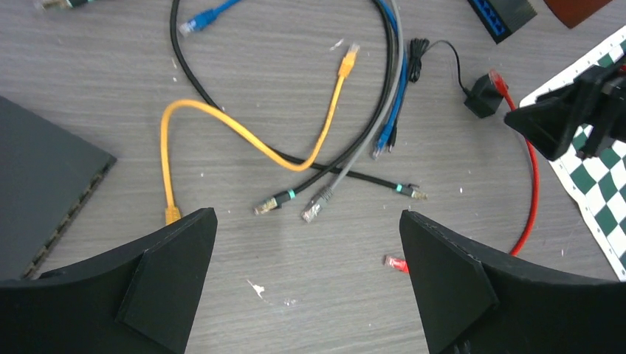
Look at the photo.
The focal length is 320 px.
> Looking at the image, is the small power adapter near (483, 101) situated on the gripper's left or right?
right
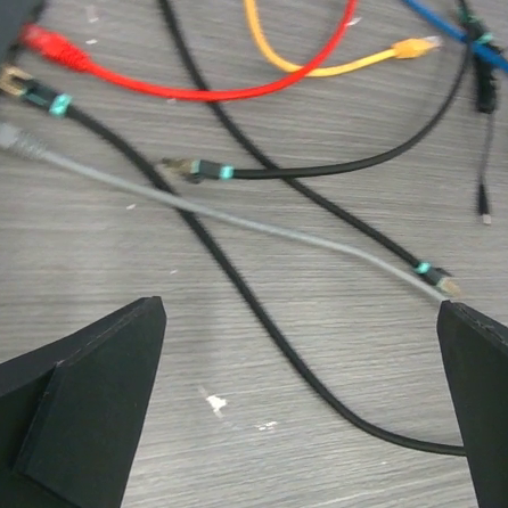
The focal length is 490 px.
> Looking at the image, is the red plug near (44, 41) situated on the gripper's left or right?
left
